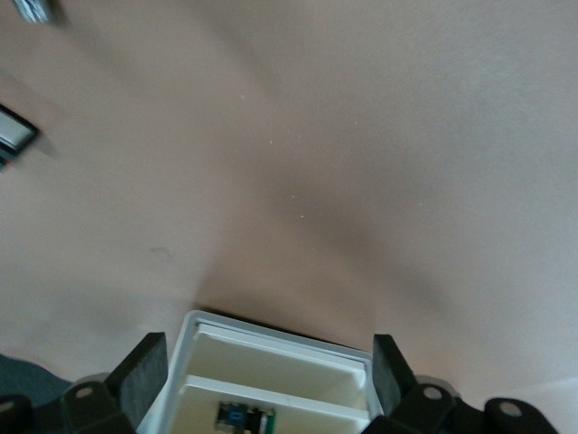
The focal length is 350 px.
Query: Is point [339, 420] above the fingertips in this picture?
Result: no
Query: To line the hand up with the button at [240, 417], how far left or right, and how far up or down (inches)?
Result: 2.2 inches to the left, 8.3 inches down
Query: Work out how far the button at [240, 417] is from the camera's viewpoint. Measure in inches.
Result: 17.4 inches
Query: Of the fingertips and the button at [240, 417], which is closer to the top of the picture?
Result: the fingertips
